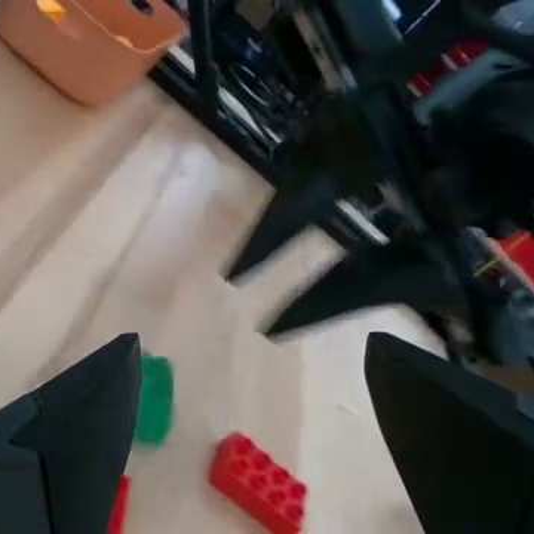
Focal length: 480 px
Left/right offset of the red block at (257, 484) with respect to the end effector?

Right 20 millimetres

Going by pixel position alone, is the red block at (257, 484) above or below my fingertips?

Below

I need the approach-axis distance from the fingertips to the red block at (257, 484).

About 132 millimetres

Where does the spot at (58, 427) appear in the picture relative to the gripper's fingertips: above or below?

Below

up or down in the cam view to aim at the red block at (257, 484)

Down

